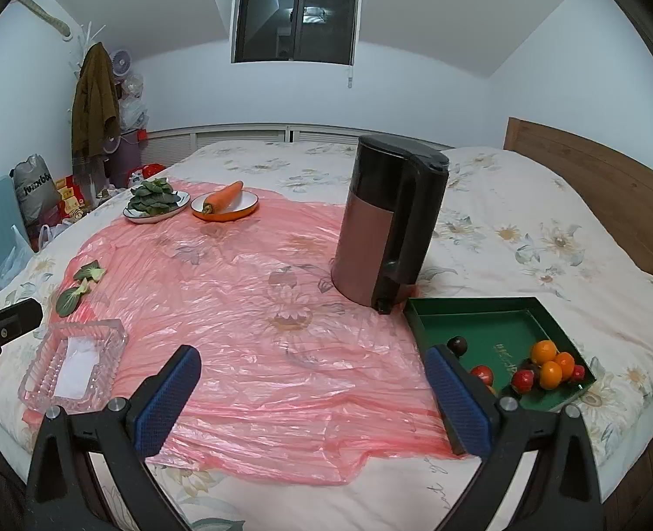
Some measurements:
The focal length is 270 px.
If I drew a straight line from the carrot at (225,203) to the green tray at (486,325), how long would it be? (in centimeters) 59.3 cm
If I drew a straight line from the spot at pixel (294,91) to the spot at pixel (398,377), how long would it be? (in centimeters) 204.2 cm
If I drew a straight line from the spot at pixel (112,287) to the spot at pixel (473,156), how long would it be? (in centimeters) 135.3 cm
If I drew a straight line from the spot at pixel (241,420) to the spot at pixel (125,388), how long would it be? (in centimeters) 14.0 cm
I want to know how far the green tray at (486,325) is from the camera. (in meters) 0.366 m
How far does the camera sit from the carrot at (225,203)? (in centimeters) 58.8 cm
